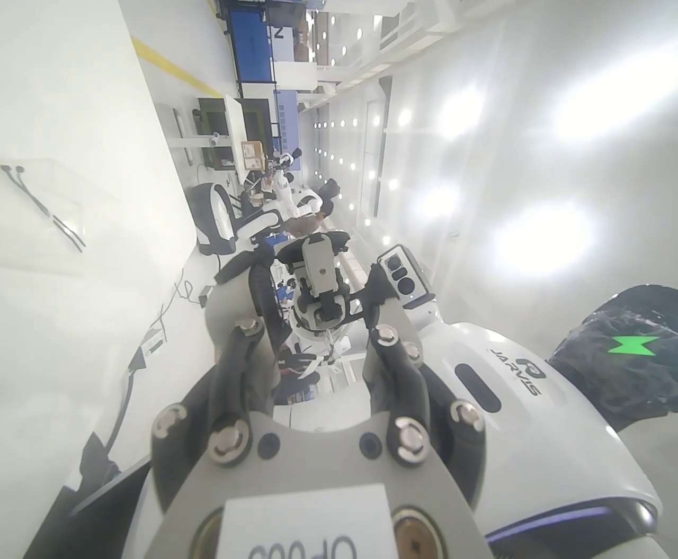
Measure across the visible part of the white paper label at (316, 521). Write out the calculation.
Real size ≈ 3.5 cm
Edge pixels: (222, 521), (391, 521)
Size in pixels = 391 - 222 = 169 px
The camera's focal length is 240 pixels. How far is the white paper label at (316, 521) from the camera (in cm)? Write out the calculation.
Depth = focal length × real size / size in pixels = 240 × 3.5 / 169 = 5.0 cm
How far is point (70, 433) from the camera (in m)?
0.247
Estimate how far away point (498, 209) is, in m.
3.512
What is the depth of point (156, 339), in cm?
146.9
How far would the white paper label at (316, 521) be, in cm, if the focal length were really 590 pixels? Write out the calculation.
Depth = focal length × real size / size in pixels = 590 × 3.5 / 169 = 12.2 cm
